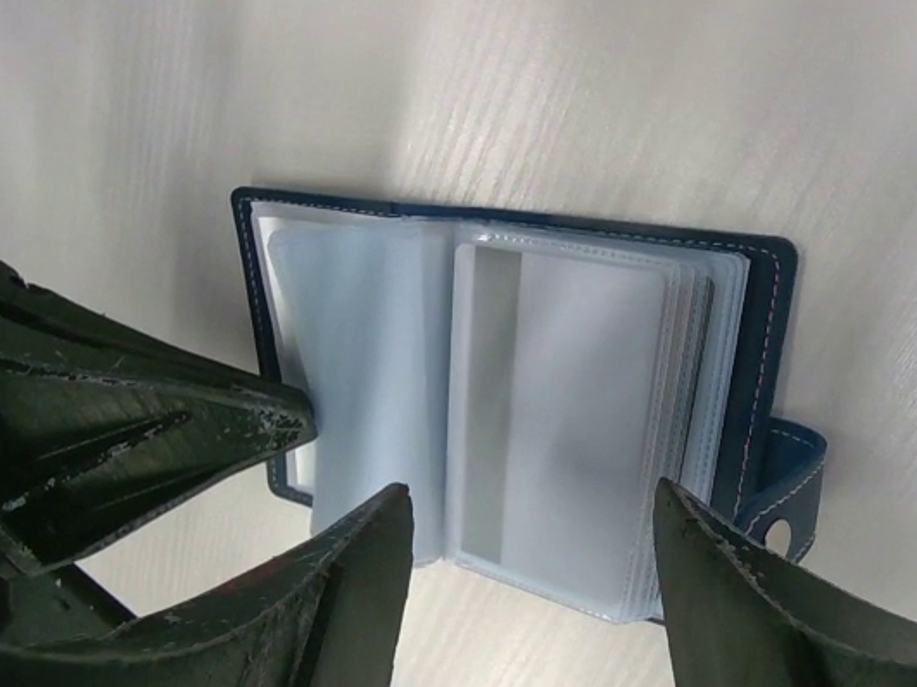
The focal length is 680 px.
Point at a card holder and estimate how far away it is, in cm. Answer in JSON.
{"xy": [525, 366], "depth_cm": 17.3}
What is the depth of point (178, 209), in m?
0.220
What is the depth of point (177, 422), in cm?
18.5
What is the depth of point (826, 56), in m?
0.134
